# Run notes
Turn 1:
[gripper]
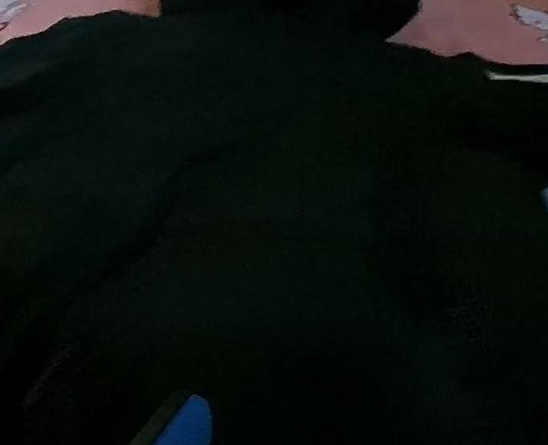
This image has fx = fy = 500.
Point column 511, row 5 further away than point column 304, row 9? Yes
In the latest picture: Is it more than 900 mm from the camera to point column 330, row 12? No
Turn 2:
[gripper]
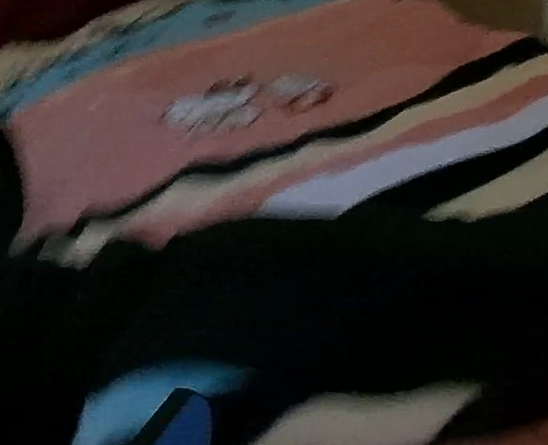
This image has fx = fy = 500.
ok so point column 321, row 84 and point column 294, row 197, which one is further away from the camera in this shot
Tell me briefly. Probably point column 321, row 84.
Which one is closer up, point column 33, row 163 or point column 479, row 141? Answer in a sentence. Point column 479, row 141 is nearer the lens.
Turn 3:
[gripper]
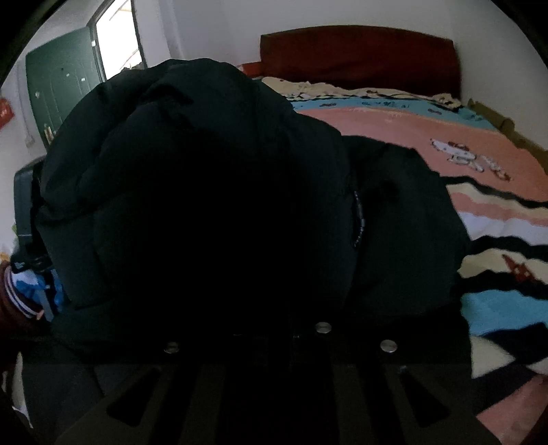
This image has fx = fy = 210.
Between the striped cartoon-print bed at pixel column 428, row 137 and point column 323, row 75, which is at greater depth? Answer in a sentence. The farther one is point column 323, row 75.
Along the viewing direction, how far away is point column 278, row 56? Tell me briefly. Looks like 1186 mm.
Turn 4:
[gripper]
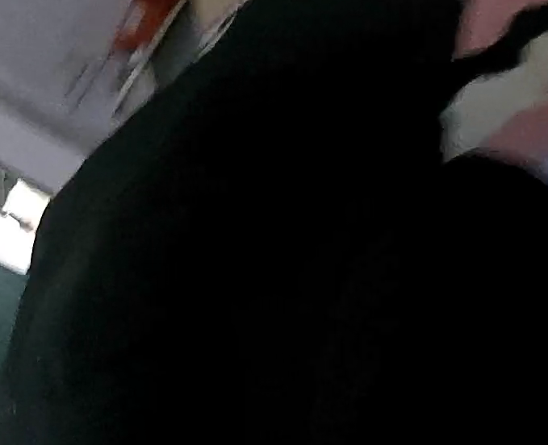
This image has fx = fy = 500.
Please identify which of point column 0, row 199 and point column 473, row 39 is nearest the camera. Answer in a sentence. Point column 473, row 39 is closest.
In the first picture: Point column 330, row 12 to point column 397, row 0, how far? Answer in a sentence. It comes to 85 mm.
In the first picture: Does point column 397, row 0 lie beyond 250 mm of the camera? Yes
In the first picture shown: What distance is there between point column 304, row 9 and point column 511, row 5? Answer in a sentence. That's roughly 449 mm.
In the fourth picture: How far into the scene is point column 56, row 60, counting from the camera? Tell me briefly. 1487 mm or so.
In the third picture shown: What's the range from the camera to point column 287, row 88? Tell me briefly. About 1222 mm.
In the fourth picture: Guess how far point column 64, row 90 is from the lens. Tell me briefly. Roughly 1471 mm.
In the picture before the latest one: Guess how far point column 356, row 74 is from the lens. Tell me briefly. Somewhere near 1079 mm.
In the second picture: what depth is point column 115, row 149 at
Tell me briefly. Looks like 699 mm.
